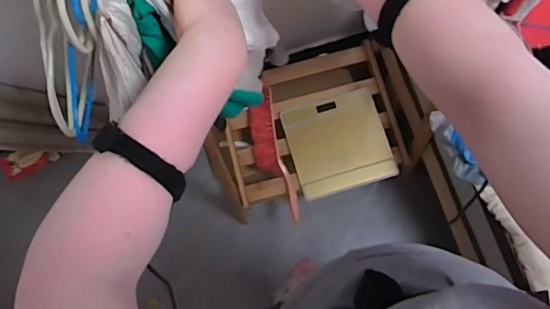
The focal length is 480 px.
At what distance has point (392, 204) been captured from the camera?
158.5 centimetres

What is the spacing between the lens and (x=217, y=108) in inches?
16.04

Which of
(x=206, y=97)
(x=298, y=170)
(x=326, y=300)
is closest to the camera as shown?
(x=206, y=97)

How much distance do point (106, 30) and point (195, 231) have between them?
116.1 centimetres

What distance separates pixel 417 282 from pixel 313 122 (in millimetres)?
1007

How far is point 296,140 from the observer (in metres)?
1.444

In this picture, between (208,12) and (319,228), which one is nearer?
(208,12)

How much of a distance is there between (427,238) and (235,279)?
630mm

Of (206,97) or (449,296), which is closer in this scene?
(449,296)

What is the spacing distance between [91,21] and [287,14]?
0.595 metres

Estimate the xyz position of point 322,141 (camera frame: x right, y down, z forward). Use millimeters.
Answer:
(142, -39, 1448)

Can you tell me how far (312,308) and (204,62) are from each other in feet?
0.918

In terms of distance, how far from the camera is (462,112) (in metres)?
0.341

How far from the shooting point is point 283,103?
57.27 inches

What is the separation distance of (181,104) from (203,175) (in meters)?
1.120

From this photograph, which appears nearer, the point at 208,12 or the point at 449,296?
the point at 449,296

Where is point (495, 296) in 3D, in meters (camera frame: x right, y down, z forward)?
(0.146, 0.094, 0.319)

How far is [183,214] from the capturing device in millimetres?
1486

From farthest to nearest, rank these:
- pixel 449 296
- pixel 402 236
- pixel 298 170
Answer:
pixel 402 236 → pixel 298 170 → pixel 449 296

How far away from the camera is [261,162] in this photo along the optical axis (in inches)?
55.80

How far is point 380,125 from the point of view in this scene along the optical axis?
1.424 m

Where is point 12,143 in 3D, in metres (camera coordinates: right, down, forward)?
(-0.739, -0.031, 1.347)

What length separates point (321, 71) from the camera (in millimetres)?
1450
